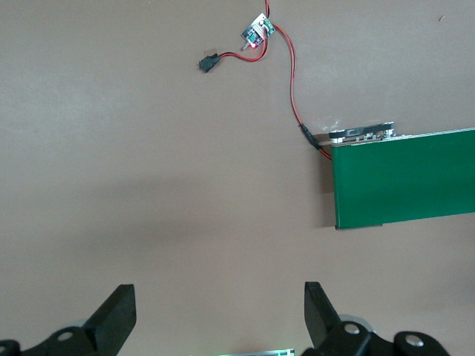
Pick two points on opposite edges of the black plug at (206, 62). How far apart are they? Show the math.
True size ~ 3.8 cm
Endpoints: (201, 68), (217, 54)
Size in pixels = sqrt((217 - 201)**2 + (68 - 54)**2) = 21 px
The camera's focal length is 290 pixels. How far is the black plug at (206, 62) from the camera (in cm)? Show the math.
Distance = focal length * true size / size in pixels = 290 * 3.8 / 21 = 52.5 cm
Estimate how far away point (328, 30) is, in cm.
50.8
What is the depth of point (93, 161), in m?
0.558
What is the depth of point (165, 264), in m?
0.606
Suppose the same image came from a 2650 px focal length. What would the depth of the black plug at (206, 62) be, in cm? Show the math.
Distance = focal length * true size / size in pixels = 2650 * 3.8 / 21 = 479.5 cm
